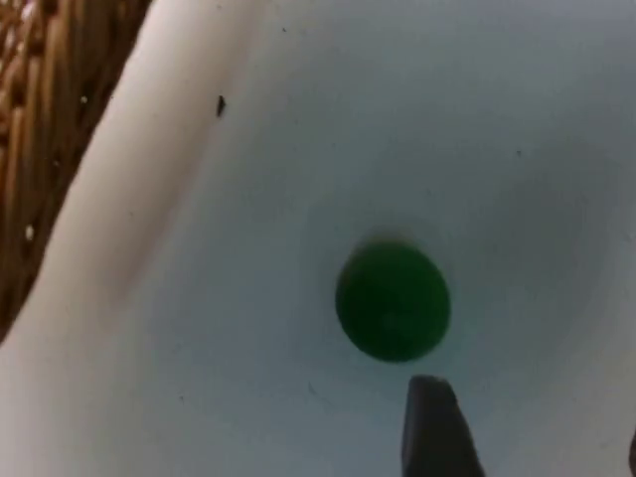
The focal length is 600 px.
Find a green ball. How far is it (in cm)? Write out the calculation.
Location: (392, 293)
Opposite edges: (393, 242), (393, 361)
Size in pixels = 361 − 242 = 119 px
Physical size ≈ 4.9 cm
Distance from the camera = focal length × physical size / size in pixels = 600 × 4.9 / 119 = 24.7 cm
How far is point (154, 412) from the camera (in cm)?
29.1
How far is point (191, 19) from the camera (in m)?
0.301
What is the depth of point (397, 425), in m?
0.254
